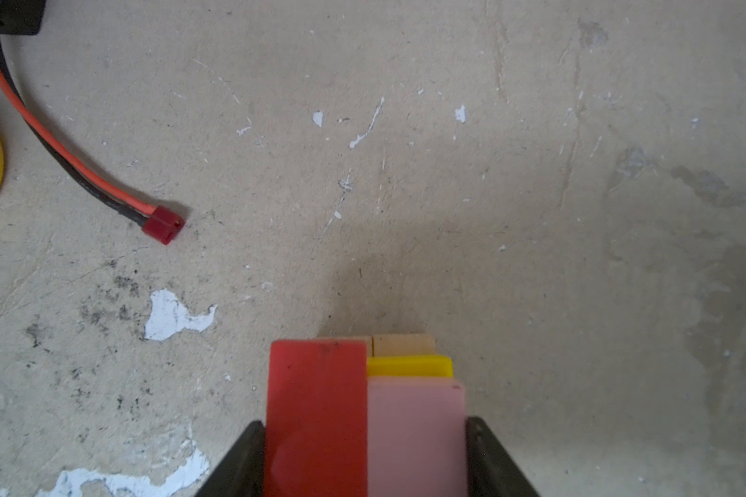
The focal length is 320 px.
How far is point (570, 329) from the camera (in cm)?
14.2
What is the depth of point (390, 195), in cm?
15.2
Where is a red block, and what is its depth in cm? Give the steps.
Pixel: (315, 444)
Edge pixels: (266, 441), (366, 441)
Span in pixels = 366 - 266 = 100 px
True span ≈ 2.8 cm
Distance = focal length · true span / span in pixels = 320 · 2.8 / 100 = 9.0 cm
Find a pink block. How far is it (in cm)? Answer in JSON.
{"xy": [415, 407], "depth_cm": 9.3}
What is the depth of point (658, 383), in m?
0.139
